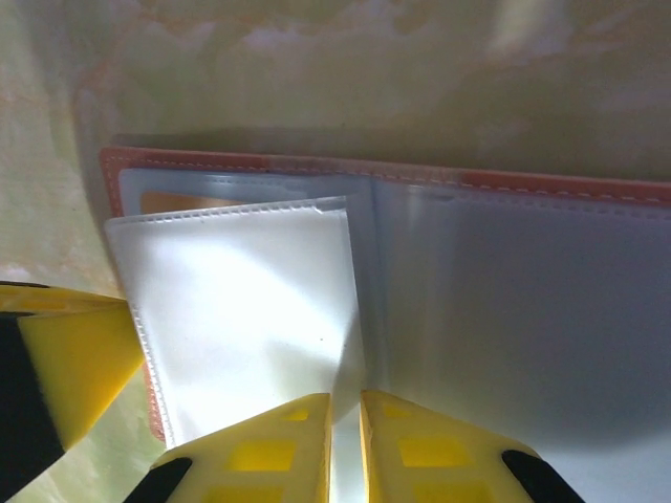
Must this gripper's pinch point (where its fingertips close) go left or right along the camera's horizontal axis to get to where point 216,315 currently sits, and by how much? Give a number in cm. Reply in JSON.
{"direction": "left", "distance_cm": 3.4}

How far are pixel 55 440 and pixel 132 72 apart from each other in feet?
0.311

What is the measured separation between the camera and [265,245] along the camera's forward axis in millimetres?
96

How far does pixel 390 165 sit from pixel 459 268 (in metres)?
0.025

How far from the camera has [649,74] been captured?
0.202 ft

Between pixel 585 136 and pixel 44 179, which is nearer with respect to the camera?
pixel 585 136

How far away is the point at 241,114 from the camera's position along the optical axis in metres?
0.096

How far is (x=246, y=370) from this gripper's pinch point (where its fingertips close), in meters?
0.033

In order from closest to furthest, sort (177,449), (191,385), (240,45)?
(177,449)
(240,45)
(191,385)

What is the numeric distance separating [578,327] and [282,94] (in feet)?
0.251

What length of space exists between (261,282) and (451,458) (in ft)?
0.183

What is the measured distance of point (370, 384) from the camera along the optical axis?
0.100m

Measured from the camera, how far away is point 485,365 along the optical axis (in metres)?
0.086

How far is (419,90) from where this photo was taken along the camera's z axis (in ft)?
0.253

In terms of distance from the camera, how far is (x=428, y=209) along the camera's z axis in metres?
0.082

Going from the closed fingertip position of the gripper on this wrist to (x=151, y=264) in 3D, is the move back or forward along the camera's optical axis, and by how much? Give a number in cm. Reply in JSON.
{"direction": "forward", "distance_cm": 2.1}

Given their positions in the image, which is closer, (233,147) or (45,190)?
(233,147)

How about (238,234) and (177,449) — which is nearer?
(177,449)

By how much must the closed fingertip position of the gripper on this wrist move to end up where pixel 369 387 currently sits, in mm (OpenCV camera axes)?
(6, -3, 7)

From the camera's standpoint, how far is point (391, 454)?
0.064 metres

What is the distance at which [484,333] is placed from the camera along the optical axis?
0.084 m

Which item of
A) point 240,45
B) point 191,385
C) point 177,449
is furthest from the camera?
point 191,385

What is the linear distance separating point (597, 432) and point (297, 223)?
74 mm

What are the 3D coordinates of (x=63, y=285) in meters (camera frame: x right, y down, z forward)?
(-0.105, 0.013, 0.154)

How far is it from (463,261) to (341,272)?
2.6 centimetres

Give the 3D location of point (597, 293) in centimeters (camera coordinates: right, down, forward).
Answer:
(4.7, 0.8, 7.3)

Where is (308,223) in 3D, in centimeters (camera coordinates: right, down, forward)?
(-0.6, -0.6, 8.9)
